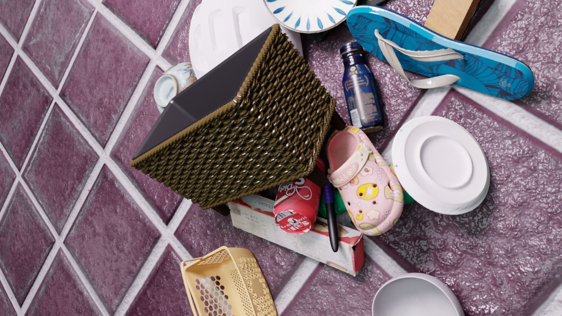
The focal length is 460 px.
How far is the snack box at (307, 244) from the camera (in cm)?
85.3
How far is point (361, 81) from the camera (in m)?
0.775
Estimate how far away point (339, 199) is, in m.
0.733
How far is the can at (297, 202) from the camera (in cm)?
81.1
